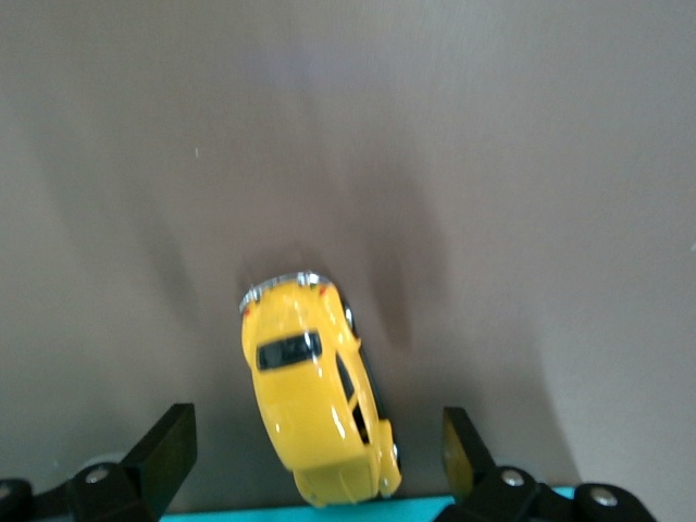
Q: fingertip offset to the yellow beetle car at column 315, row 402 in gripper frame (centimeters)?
Left: 0.2 cm, up: 1.1 cm and back: 1.1 cm.

